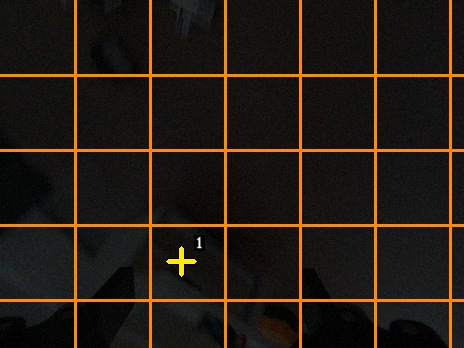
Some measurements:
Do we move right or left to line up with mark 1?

Left.

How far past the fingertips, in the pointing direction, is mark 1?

0.359 meters.

